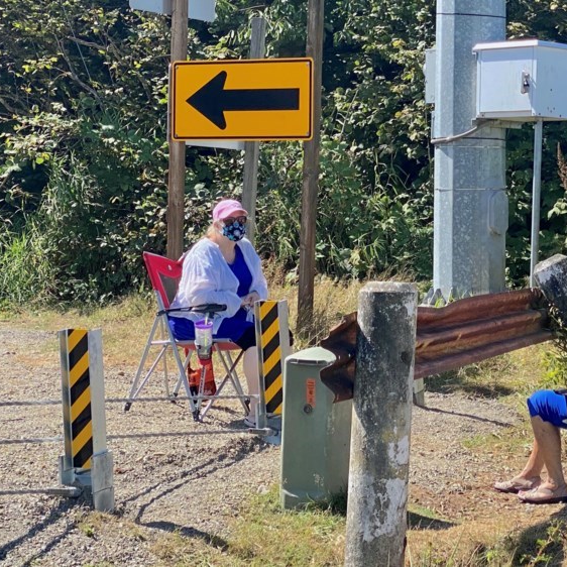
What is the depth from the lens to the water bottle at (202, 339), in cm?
752.0
